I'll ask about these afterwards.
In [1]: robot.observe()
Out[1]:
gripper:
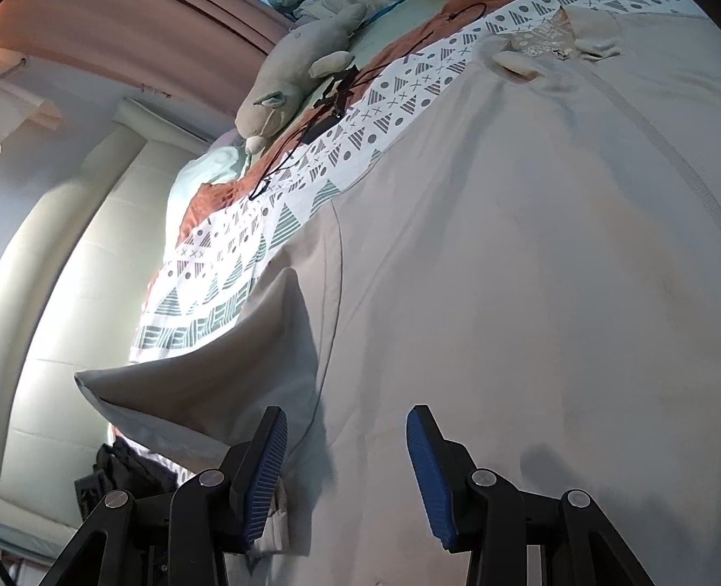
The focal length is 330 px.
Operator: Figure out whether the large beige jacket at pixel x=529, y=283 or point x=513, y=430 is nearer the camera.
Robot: Pretty sure it's point x=513, y=430.
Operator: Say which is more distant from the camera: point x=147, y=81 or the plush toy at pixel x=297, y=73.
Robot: Farther: point x=147, y=81
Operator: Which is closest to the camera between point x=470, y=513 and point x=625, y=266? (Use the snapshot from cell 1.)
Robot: Point x=470, y=513 is nearer the lens.
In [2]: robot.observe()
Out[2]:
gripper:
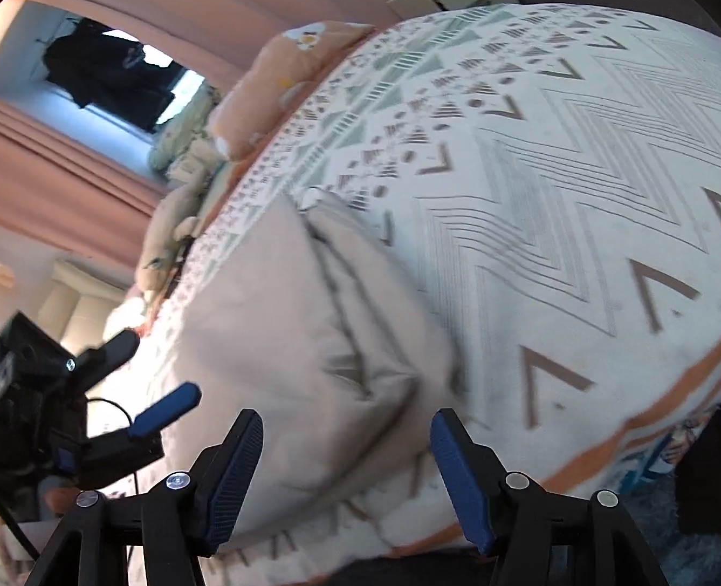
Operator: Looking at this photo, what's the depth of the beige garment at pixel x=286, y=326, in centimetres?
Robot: Approximately 28.3 cm.
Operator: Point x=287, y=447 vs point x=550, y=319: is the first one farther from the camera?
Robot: Yes
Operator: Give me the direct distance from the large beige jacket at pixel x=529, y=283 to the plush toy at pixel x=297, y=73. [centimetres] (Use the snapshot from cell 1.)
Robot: Straight line: 95.9 cm.
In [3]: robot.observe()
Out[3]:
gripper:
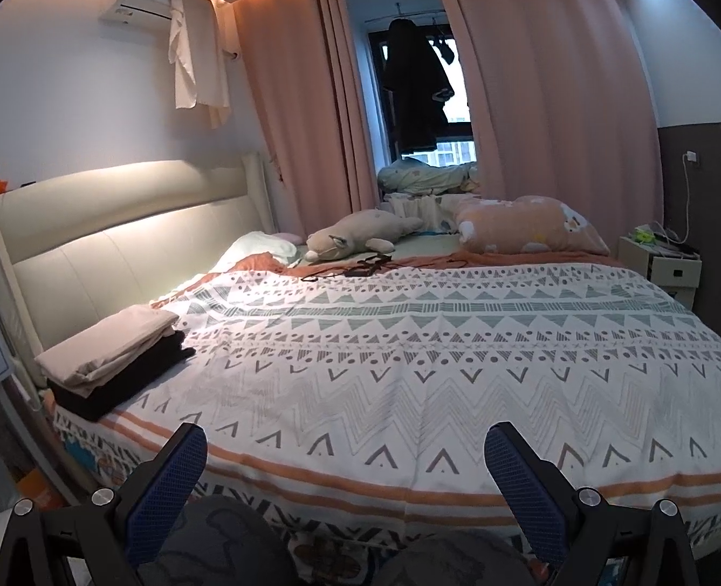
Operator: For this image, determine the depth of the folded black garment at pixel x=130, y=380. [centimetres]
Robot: Close to 56.0 cm.
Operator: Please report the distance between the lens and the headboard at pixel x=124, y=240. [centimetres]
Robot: It's 104.6 cm away.
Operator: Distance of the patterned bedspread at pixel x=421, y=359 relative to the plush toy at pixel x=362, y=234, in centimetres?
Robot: I'd say 110.7 cm.
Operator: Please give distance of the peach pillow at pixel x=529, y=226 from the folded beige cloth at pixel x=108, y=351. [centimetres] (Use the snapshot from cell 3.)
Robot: 144.5 cm or so.
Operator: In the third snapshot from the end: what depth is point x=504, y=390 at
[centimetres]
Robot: Depth: 15.3 cm.
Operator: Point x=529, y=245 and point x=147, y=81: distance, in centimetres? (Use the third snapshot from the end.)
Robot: About 164.2 cm apart.
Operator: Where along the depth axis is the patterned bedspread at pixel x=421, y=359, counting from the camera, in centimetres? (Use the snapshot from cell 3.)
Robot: It's roughly 58.3 cm from the lens.
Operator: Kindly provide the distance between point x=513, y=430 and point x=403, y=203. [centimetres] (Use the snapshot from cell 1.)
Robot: It's about 21.3 cm.
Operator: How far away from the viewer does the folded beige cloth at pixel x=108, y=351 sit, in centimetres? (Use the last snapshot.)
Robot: 52.5 cm, roughly.
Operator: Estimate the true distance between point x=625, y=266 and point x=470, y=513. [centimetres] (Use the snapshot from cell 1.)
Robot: It's about 14.8 cm.
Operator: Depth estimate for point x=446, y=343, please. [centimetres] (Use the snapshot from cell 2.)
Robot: Close to 17.3 cm.
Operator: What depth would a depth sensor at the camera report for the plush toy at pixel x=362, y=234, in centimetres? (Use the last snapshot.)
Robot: Roughly 160.9 cm from the viewpoint.
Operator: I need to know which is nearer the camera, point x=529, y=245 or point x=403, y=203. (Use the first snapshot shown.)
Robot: point x=529, y=245
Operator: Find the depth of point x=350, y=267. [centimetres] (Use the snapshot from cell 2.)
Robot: It's 26.7 cm away.
